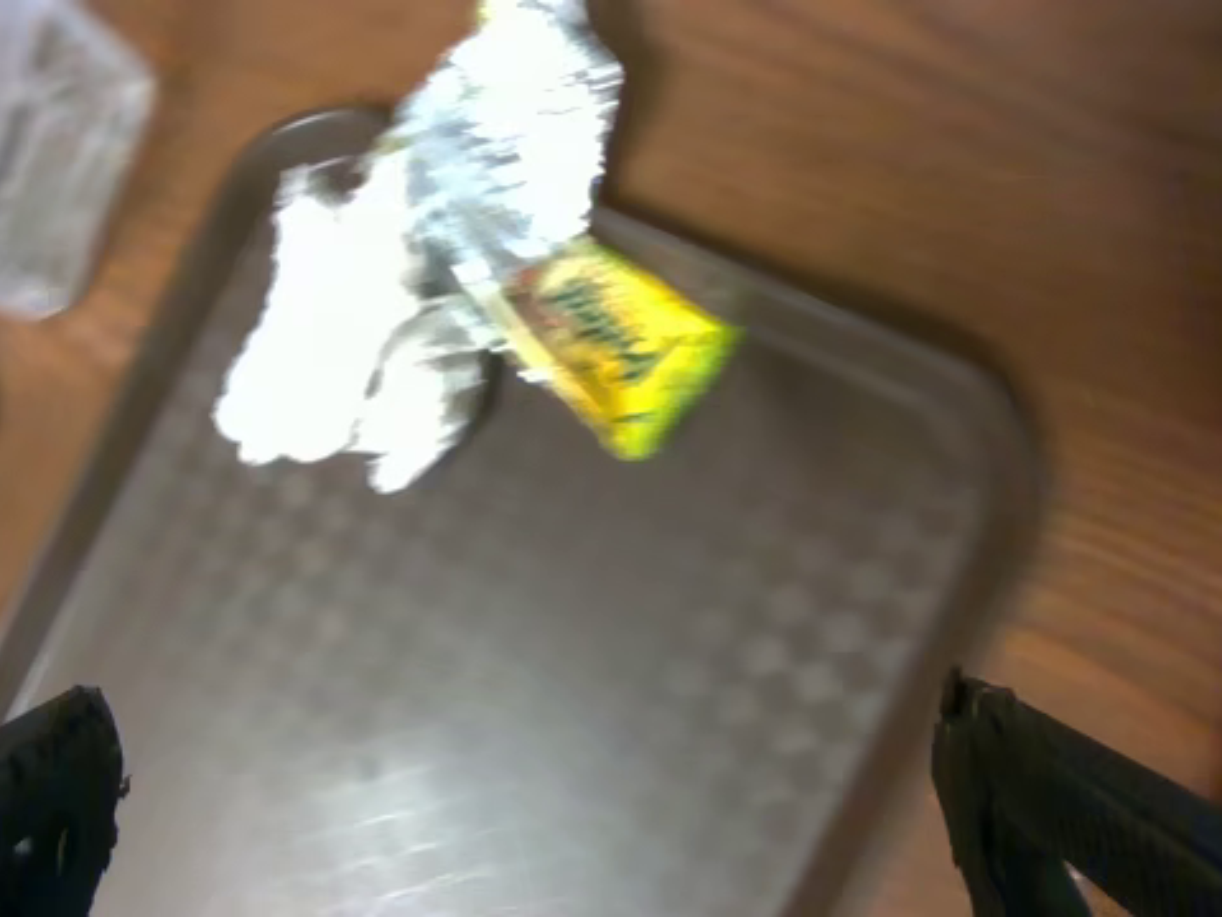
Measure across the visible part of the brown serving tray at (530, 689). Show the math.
True size ≈ 30.5 cm
Edges: (97, 454), (897, 787)
Size in pixels = √((897 − 97)² + (787 − 454)²) = 867 px
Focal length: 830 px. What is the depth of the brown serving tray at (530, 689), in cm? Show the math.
Depth = focal length × true size ÷ size in pixels = 830 × 30.5 ÷ 867 = 29.2 cm
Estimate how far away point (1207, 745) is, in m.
0.233
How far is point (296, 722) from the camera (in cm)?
29.3
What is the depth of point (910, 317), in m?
0.264
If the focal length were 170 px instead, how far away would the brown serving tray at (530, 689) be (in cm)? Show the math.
Depth = focal length × true size ÷ size in pixels = 170 × 30.5 ÷ 867 = 6.0 cm
